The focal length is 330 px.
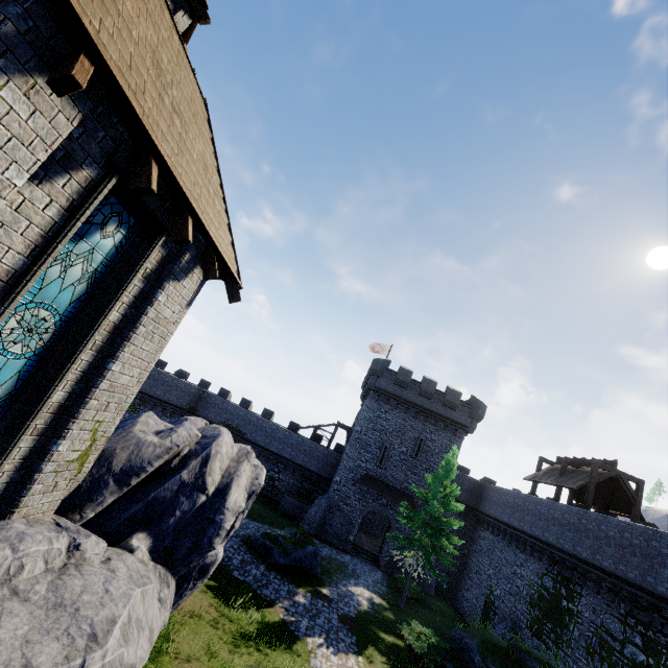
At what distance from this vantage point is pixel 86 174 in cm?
438

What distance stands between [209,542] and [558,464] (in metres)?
28.5

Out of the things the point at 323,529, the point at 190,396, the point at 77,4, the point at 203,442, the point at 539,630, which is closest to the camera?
the point at 77,4

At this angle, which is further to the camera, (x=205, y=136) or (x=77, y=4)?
(x=205, y=136)

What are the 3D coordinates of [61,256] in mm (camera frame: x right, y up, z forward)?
(-3827, 1090, 4684)

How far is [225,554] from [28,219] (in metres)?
18.1

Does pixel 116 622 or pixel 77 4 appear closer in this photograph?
pixel 77 4

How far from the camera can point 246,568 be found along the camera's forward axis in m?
16.8

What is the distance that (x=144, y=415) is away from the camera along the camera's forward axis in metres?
8.90

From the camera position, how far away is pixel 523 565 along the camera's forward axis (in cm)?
2341

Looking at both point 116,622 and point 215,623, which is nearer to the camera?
point 116,622

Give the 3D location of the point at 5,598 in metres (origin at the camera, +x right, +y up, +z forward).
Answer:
(-4.16, -3.35, 4.23)

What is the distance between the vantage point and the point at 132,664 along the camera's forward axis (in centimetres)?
462

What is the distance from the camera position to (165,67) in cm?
546

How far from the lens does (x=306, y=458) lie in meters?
34.5

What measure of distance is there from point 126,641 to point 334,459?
31249 millimetres

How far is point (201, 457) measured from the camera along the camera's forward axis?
892 cm

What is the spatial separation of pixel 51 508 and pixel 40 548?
126 cm

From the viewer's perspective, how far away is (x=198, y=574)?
27.9 feet

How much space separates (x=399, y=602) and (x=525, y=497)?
12112 mm

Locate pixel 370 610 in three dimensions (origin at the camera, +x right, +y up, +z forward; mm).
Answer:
(2047, -15692, 18984)

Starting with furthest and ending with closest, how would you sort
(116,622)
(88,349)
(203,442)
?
(203,442) > (88,349) > (116,622)

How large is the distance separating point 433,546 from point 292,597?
34.7 ft
